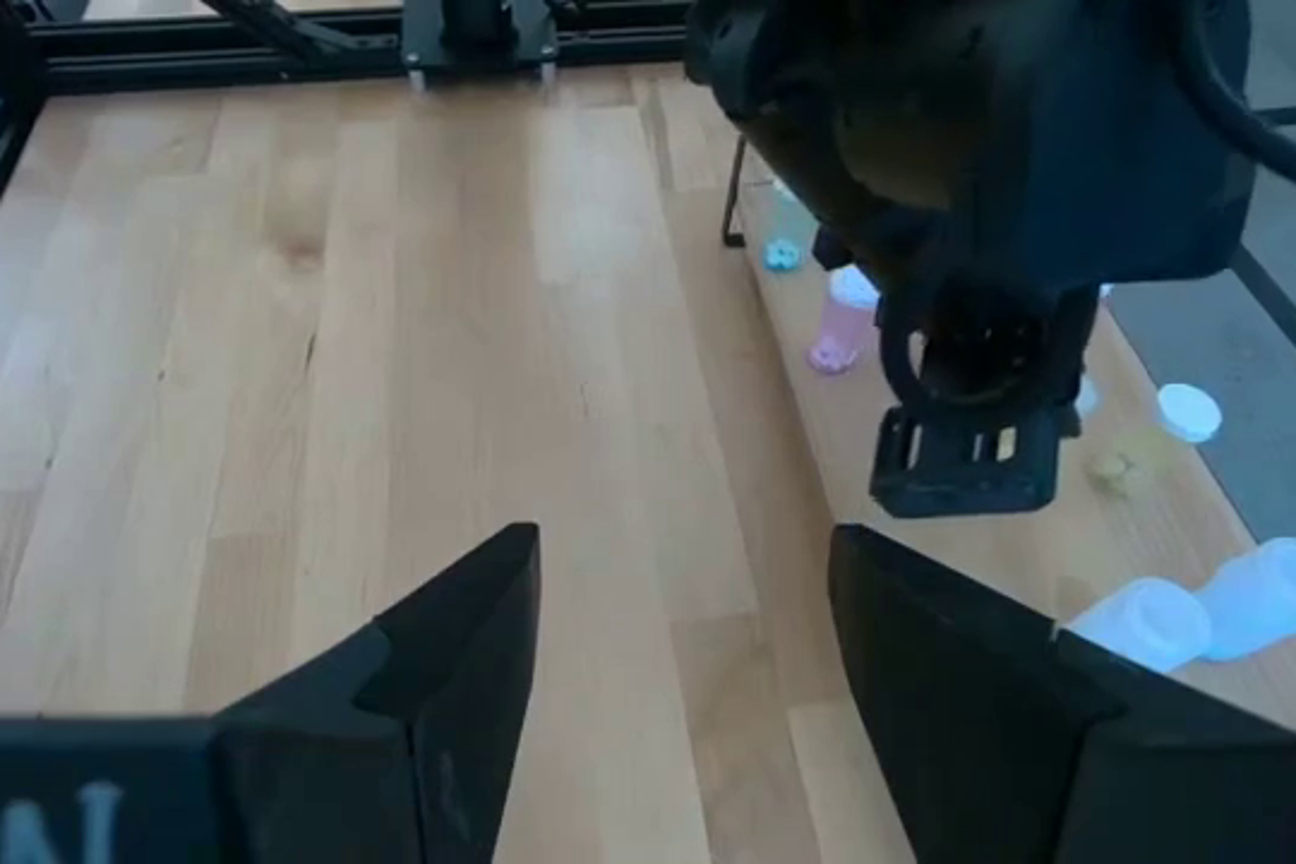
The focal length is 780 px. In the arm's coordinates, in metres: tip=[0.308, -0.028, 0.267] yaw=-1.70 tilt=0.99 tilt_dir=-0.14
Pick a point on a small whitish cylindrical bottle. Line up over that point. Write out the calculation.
Small whitish cylindrical bottle: pixel (1150, 447)
Spot straight below the gripper: (625, 843)
Gap right in the image ~ 0.245 m
Gap up in the image ~ 0.151 m
Image right, in the arm's axes = (cos(yaw), sin(yaw)) = (cos(-1.70), sin(-1.70)) = (-0.129, -0.992)
Image up, in the arm's axes = (-sin(yaw), cos(yaw)) = (0.992, -0.129)
Move = gap right * image right + gap up * image up = 0.245 * (-0.129, -0.992) + 0.151 * (0.992, -0.129) = (0.118, -0.263) m
Target = tip + move = (0.308, -0.028) + (0.118, -0.263) = (0.426, -0.291) m
Distance to move = sqrt(0.118**2 + (-0.263)**2) = 0.288 m
Lined up before moving (within 0.02 m)? 0.288 >= 0.02, so no
